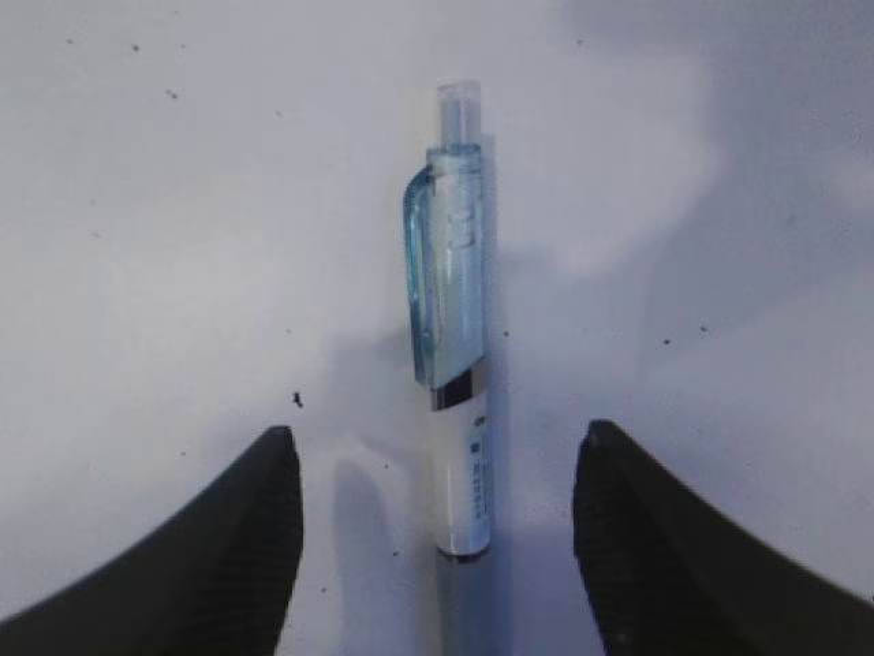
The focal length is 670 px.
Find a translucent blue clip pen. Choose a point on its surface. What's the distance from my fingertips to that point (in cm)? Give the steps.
Where the fingertips would meet: pixel (433, 443), depth ~ 12.1 cm
Translucent blue clip pen: pixel (444, 197), depth ~ 13.5 cm
Ahead = object depth - fingertip depth = 13.5 - 12.1 = 1.4 cm
Right of the fingertips ~ 0.2 cm
Down from the fingertips ~ -4.7 cm
Distance = sqrt(ahead**2 + right**2 + down**2) = sqrt(1.4**2 + 0.2**2 + (-4.7)**2) = 4.9 cm
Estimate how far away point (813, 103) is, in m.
0.14
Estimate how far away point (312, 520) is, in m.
0.15
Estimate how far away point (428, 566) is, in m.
0.15
